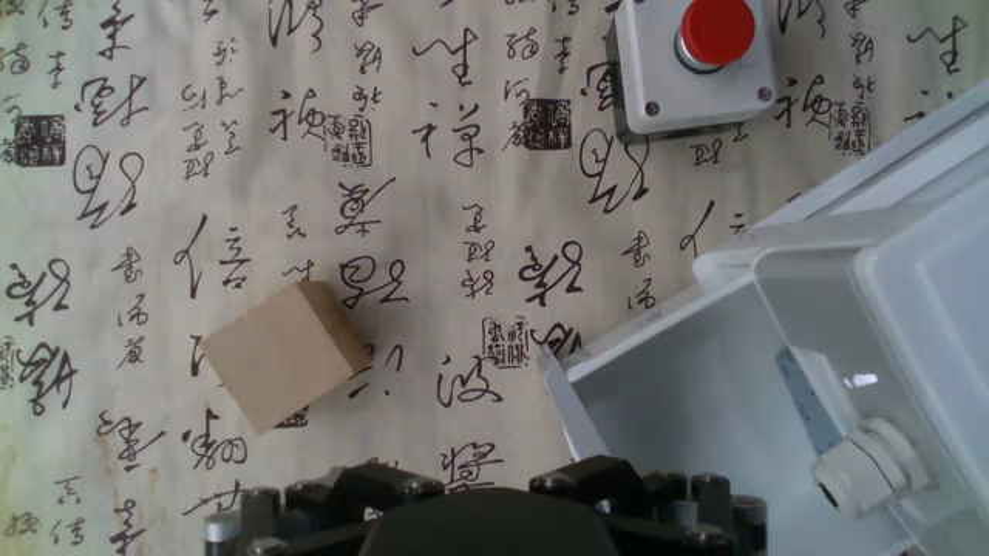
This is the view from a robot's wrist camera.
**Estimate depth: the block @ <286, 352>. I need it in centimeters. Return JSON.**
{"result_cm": 34.4}

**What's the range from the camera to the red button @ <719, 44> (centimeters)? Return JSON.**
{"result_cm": 31.5}

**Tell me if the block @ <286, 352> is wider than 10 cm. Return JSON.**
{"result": false}

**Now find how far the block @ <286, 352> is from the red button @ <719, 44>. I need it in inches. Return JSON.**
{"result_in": 9.8}

